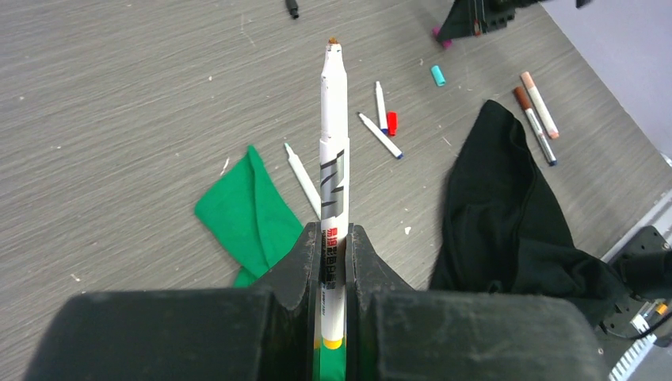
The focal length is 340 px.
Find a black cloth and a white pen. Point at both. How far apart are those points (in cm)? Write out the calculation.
Black cloth: pixel (509, 253), depth ≈ 42.9 cm
White pen: pixel (393, 148), depth ≈ 46.4 cm
Difference in the image plane ≈ 19.6 cm
Depth difference = 46.4 - 42.9 = 3.5 cm
Total distance = √(difference in the image plane² + depth difference²) = √(19.6² + 3.5²) = 19.9 cm
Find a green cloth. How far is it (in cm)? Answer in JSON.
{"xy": [243, 212], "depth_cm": 38.9}
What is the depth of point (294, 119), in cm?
44.9
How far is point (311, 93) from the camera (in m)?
0.47
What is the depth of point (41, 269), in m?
0.33
